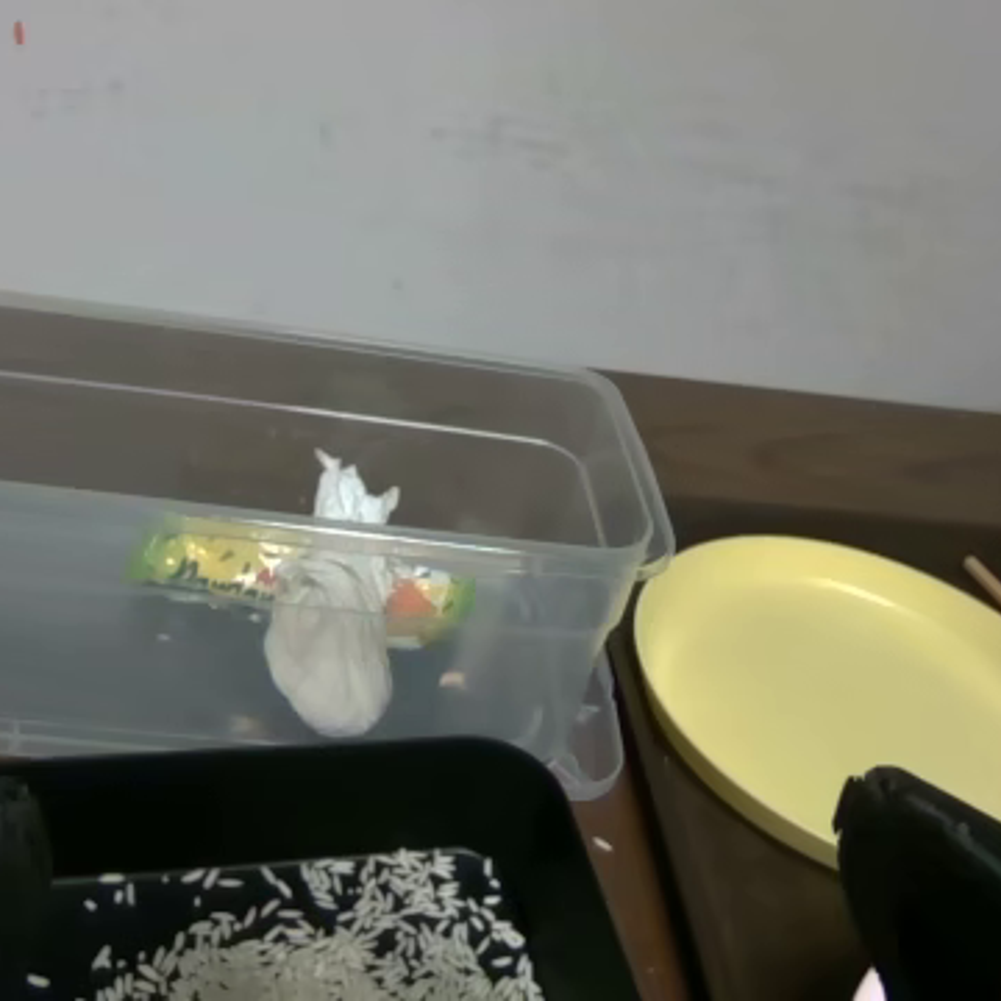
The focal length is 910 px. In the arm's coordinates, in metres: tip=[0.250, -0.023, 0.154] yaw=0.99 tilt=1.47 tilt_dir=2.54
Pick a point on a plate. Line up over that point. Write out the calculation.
Plate: pixel (835, 668)
Going straight down, the gripper lands: below the picture
Gap right in the picture ~ 0.192 m
Gap up in the picture ~ 0.221 m
Picture right, in the arm's axes = (cos(yaw), sin(yaw)) = (cos(0.99), sin(0.99)) = (0.549, 0.836)
Picture up, in the arm's axes = (-sin(yaw), cos(yaw)) = (-0.836, 0.549)
Move = gap right * picture right + gap up * picture up = 0.192 * (0.549, 0.836) + 0.221 * (-0.836, 0.549) = (-0.079, 0.282) m
Goal = tip + move = (0.250, -0.023) + (-0.079, 0.282) = (0.171, 0.259) m
Distance to move = sqrt((-0.079)**2 + 0.282**2) = 0.293 m
Lined up to begin with (within 0.02 m)? 0.293 >= 0.02, so no
